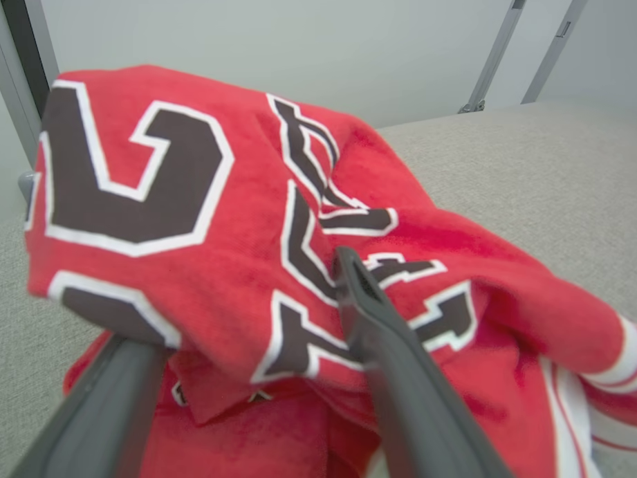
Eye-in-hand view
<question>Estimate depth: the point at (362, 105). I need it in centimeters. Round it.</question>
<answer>80 centimeters</answer>
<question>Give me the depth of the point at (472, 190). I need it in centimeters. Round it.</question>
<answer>32 centimeters</answer>
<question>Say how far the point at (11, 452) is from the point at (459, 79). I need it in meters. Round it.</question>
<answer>1.13 meters</answer>
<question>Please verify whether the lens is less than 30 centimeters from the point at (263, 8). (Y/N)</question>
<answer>N</answer>
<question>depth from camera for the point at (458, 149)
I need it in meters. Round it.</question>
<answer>0.39 meters</answer>
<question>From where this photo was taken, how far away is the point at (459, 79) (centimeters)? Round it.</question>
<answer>97 centimeters</answer>
